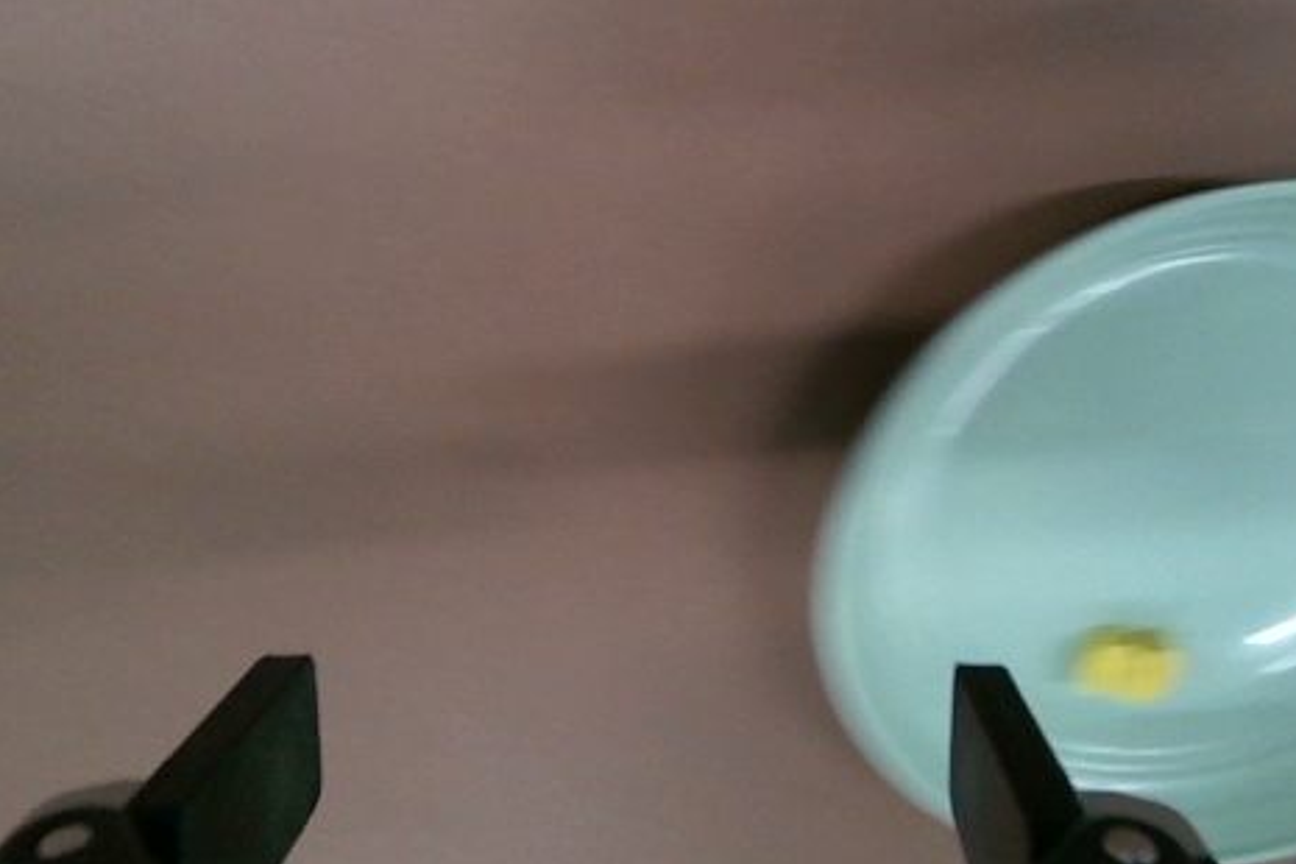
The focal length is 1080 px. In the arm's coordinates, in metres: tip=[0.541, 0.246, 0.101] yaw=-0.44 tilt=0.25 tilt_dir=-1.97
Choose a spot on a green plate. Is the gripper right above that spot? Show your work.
Green plate: at (1269, 430)
Going straight down, the gripper lands at: (660, 381)
Offset right in the picture ~ 0.152 m
Offset up in the picture ~ -0.016 m
Picture right, in the arm's axes = (cos(yaw), sin(yaw)) = (cos(-0.44), sin(-0.44)) = (0.905, -0.426)
Picture up, in the arm's axes = (-sin(yaw), cos(yaw)) = (0.426, 0.905)
Move = offset right * picture right + offset up * picture up = 0.152 * (0.905, -0.426) + (-0.016) * (0.426, 0.905) = (0.131, -0.079) m
Target = tip + move = (0.541, 0.246) + (0.131, -0.079) = (0.672, 0.167) m
Distance to move = sqrt(0.131**2 + (-0.079)**2) = 0.153 m
Lined up (within 0.02 m)? 0.153 >= 0.02, so no
